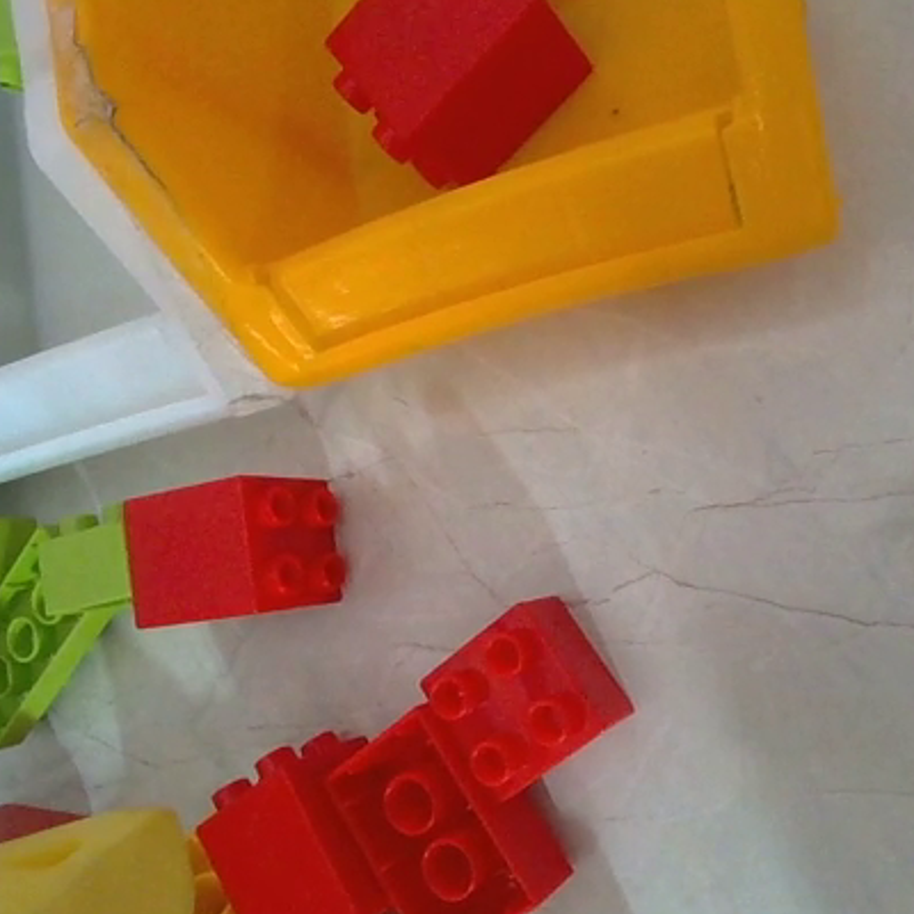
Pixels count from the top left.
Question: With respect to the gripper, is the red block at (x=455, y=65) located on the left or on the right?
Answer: Left.

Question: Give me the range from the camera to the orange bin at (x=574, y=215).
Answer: About 6.2 in.

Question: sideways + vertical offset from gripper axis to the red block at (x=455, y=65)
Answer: Left by 0.7 in, up by 2.9 in.

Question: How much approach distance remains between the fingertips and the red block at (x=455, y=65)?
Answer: About 5.0 in.

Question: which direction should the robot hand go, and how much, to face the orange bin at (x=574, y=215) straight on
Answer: Right by 0.2 in, up by 1.9 in.

